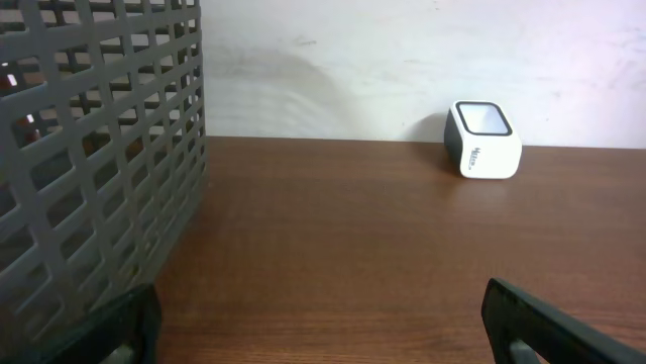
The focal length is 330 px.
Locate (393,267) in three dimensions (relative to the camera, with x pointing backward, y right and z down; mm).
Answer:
(-342, 72, 88)

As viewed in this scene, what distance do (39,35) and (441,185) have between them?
1.526 ft

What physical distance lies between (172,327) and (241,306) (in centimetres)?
5.9

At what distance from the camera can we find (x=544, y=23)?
1.721 feet

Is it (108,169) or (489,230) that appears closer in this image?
(108,169)

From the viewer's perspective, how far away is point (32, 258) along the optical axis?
0.515ft

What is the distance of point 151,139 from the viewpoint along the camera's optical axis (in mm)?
257

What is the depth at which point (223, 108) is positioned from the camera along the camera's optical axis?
2.009ft

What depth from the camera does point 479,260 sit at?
355 mm

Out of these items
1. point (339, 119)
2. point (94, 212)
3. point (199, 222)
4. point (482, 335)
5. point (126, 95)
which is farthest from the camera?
point (339, 119)

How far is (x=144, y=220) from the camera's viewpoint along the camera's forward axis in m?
0.262

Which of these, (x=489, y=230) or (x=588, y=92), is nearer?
(x=489, y=230)

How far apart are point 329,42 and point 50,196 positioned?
0.480 m

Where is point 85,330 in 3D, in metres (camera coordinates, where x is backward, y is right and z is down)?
(-0.068, -0.050, 0.031)

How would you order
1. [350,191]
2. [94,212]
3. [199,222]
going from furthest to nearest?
[350,191] > [199,222] > [94,212]

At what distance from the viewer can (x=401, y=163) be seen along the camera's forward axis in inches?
21.70

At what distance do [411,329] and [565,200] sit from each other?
343mm

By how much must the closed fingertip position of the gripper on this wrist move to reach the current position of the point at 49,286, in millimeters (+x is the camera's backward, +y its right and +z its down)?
(-74, -142, 20)

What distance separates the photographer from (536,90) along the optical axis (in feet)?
1.898

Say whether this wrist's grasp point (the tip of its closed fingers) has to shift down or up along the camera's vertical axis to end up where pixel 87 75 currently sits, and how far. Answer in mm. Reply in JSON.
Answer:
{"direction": "up", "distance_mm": 92}

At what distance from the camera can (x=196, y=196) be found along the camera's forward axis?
0.405 meters

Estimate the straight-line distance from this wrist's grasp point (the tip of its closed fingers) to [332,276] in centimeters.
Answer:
24.3

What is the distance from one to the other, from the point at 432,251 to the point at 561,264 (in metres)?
0.138

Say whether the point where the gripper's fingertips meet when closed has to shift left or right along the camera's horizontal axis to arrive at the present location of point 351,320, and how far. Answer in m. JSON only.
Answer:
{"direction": "right", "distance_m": 0.025}

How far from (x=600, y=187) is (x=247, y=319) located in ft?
1.796

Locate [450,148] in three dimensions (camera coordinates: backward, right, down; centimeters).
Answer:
(-55.3, 21.4, -5.8)

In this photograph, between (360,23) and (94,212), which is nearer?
(94,212)
